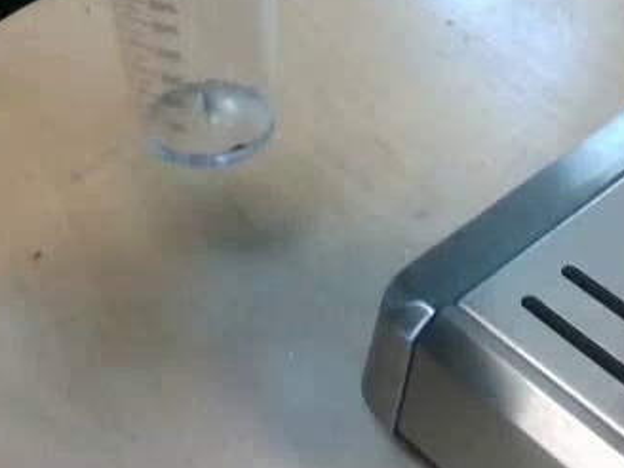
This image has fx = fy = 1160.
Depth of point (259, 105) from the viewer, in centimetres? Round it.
34
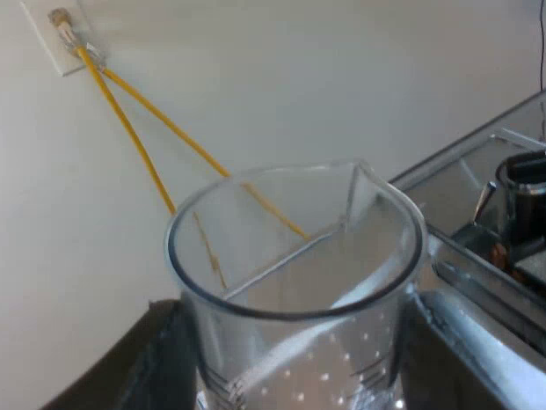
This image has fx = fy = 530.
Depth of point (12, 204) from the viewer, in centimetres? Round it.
87
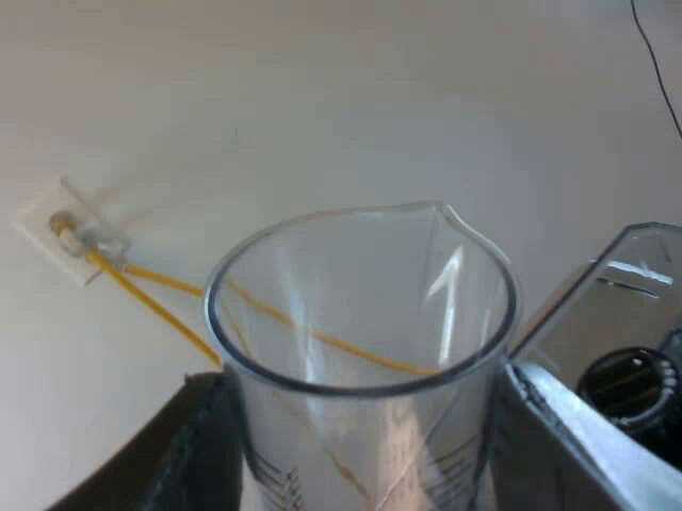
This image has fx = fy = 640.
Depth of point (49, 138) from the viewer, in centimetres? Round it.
80
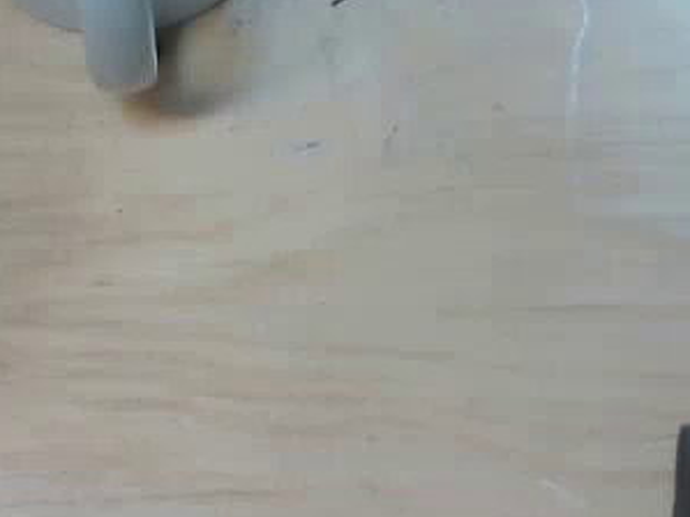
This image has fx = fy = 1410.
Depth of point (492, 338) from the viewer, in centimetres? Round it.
32
